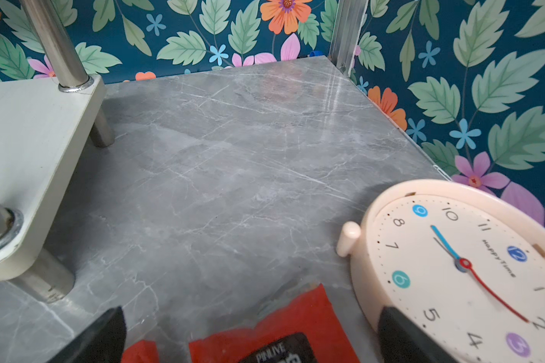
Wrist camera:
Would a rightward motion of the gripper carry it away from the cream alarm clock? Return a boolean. false
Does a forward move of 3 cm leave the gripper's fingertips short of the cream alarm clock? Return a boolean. true
